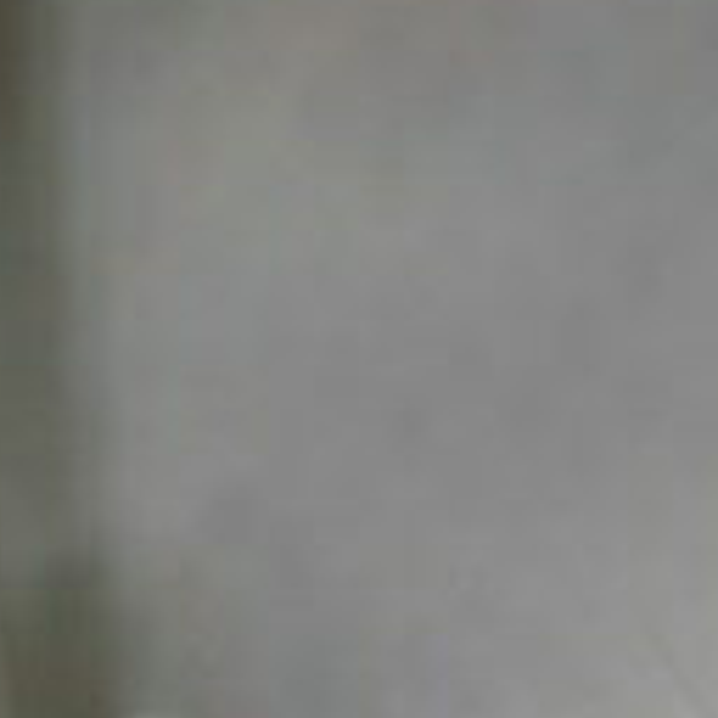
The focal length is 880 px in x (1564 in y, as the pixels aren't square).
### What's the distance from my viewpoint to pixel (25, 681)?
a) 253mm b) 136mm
b

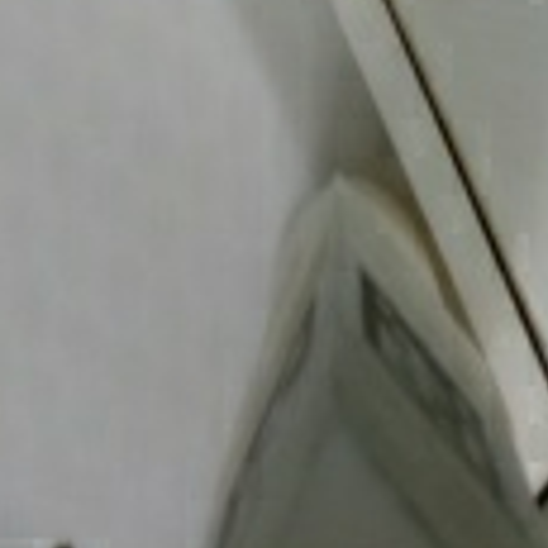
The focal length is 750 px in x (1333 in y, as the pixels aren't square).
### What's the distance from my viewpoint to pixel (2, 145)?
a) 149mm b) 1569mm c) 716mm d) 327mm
a

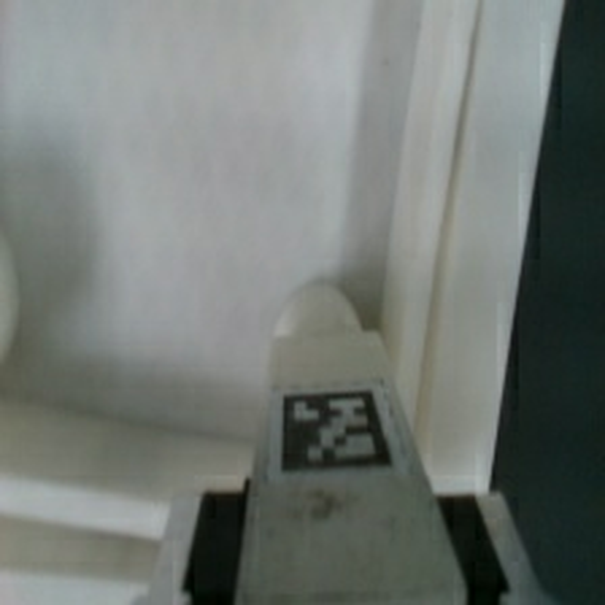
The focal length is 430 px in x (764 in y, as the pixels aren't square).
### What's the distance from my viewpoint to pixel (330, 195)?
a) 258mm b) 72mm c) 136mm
c

